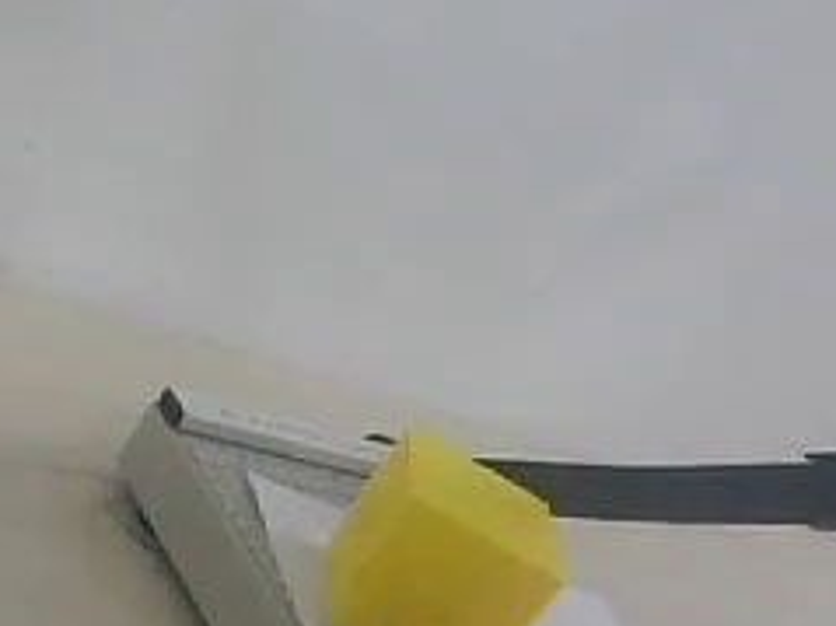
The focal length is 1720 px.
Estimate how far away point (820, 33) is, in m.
0.846
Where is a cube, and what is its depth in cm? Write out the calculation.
Pixel: (449, 564)
Edge pixels: (351, 509), (530, 625)
Size in the image = sqrt((530 - 351)^2 + (625 - 509)^2) = 213 px
True size: about 7.4 cm
Depth = focal length * true size / size in the image = 1720 * 7.4 / 213 = 59.8 cm
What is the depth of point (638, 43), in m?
0.814
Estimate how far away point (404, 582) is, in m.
0.574
